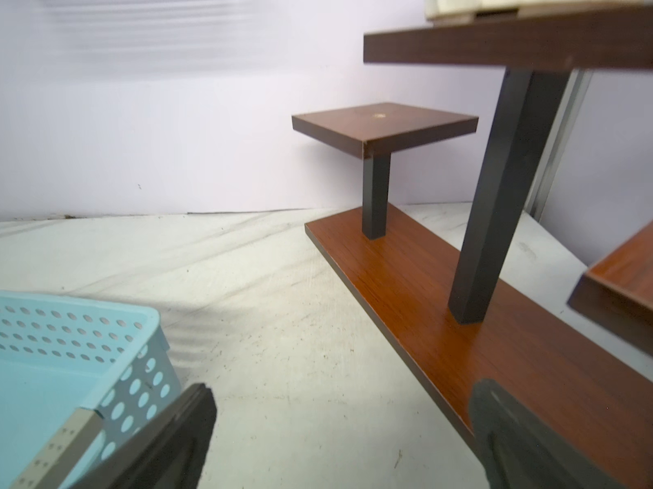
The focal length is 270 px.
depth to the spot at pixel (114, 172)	466 millimetres
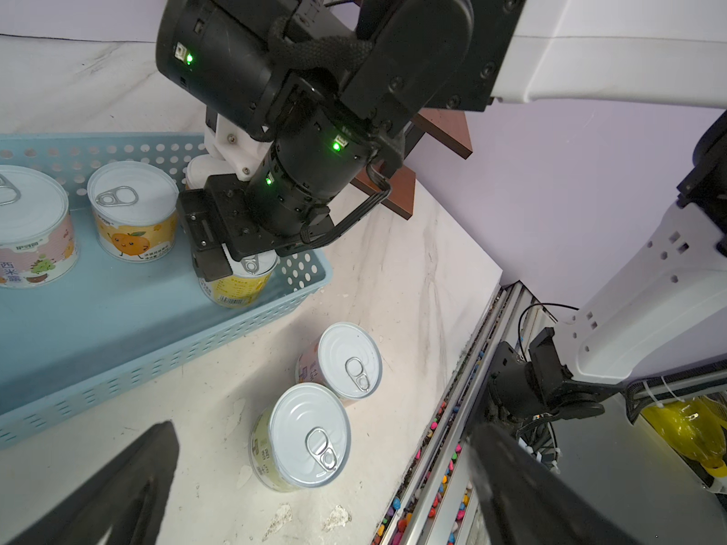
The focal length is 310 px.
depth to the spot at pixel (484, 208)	706 millimetres
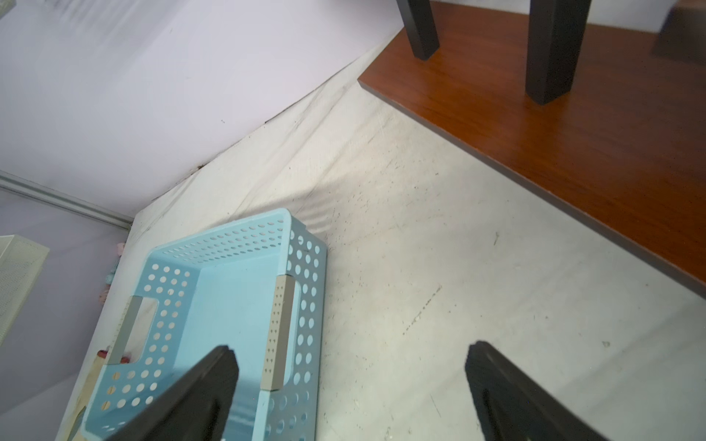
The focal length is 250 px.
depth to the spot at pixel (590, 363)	162 millimetres
